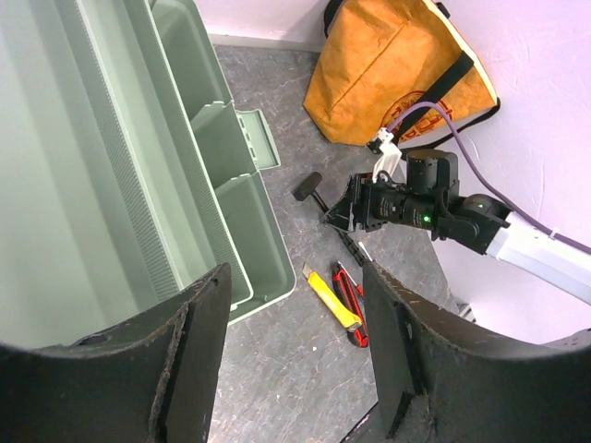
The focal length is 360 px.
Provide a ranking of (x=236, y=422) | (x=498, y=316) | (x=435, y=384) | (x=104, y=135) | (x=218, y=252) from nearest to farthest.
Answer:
(x=435, y=384) → (x=104, y=135) → (x=218, y=252) → (x=236, y=422) → (x=498, y=316)

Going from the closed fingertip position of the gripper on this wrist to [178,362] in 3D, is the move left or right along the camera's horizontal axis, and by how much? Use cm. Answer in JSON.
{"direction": "left", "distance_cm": 2.7}

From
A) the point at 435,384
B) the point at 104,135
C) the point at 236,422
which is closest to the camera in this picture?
the point at 435,384

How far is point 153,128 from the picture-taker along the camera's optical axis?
36.7 centimetres

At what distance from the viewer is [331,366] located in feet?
1.992

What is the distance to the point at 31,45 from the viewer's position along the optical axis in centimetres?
24.0

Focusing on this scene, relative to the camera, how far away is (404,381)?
0.088 metres

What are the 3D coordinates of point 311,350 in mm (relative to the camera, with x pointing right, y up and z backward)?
(17, -209, -592)

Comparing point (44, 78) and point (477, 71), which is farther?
point (477, 71)

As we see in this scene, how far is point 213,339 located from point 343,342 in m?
0.560

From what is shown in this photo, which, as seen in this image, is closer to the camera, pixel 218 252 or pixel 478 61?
pixel 218 252

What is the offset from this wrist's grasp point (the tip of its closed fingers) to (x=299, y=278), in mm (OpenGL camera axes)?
(0, -75, -467)

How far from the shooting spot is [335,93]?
708 millimetres

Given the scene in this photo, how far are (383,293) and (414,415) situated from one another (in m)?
0.035

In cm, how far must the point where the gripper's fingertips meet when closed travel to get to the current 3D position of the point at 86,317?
15.5

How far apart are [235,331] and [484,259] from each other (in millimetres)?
651

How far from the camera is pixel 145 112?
367 millimetres

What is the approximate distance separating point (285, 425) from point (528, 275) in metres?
0.641

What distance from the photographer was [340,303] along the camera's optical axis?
0.631 metres

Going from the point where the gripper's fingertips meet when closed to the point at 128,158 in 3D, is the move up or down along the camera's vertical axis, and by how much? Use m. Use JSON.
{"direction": "up", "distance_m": 0.059}

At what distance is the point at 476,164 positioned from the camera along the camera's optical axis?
82.9 centimetres

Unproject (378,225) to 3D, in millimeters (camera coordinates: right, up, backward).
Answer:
(133, -6, -628)

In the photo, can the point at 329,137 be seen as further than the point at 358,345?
Yes

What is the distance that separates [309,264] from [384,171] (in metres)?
0.204

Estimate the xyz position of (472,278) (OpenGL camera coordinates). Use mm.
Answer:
(432, -141, -909)

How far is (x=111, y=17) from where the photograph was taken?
0.368 meters

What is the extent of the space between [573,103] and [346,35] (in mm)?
452
